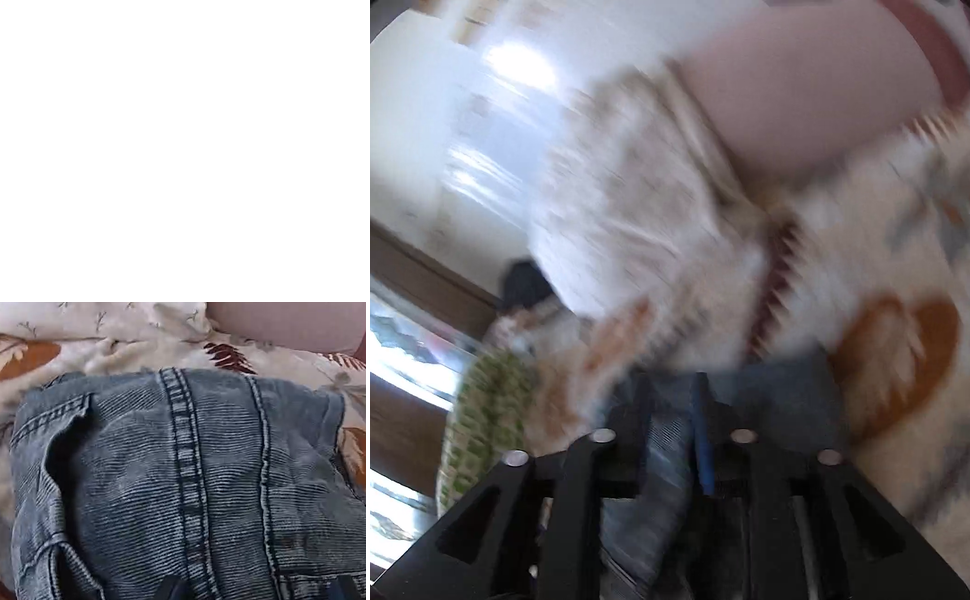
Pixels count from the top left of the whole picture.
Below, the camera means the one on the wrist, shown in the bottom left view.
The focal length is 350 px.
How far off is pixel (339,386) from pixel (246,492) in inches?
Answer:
16.4 in
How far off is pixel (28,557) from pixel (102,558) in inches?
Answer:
1.4 in
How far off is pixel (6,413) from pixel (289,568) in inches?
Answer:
9.2 in
